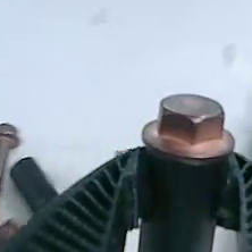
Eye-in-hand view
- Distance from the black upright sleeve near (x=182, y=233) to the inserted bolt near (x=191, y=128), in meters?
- 0.027 meters
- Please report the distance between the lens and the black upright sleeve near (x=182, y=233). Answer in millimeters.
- 125 millimeters
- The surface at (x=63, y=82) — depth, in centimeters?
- 37.8 centimeters
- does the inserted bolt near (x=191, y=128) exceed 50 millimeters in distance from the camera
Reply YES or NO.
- YES
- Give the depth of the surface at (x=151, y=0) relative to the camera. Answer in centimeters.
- 43.4 centimeters
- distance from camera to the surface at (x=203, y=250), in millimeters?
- 131 millimeters
